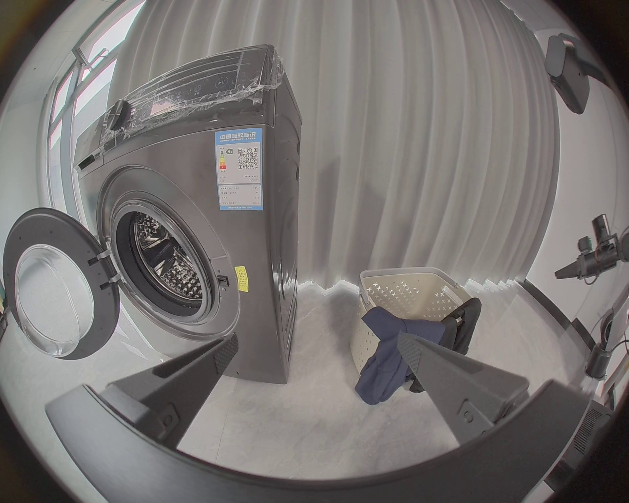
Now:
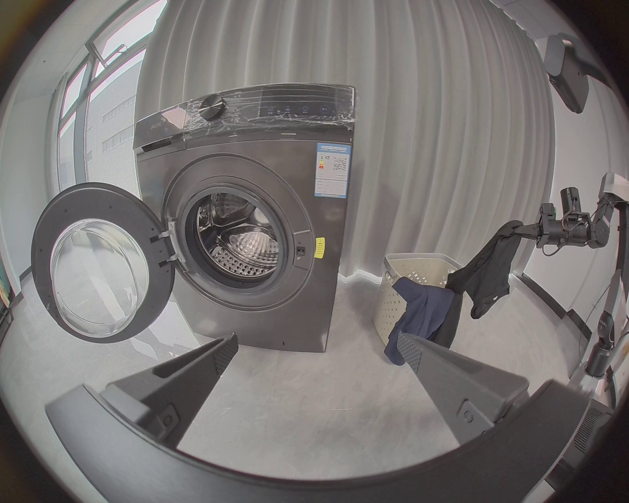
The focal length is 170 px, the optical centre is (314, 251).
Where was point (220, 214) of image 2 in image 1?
hidden
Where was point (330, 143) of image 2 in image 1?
[232, 130]
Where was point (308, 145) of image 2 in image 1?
[204, 139]
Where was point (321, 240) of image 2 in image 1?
[242, 269]
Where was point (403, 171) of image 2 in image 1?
[389, 167]
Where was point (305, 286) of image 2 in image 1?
[240, 321]
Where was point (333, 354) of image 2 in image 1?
[297, 386]
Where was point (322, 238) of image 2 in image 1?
[242, 267]
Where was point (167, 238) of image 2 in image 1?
[106, 258]
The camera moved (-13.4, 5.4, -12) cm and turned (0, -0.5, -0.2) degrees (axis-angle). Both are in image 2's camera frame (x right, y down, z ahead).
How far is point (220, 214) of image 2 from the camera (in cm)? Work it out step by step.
Same point in image 1: hidden, so can't triangulate
Depth ~ 68.4 cm
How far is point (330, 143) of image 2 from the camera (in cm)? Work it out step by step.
Same point in image 1: (232, 130)
Lens distortion: too large to triangulate
Depth ~ 29.5 cm
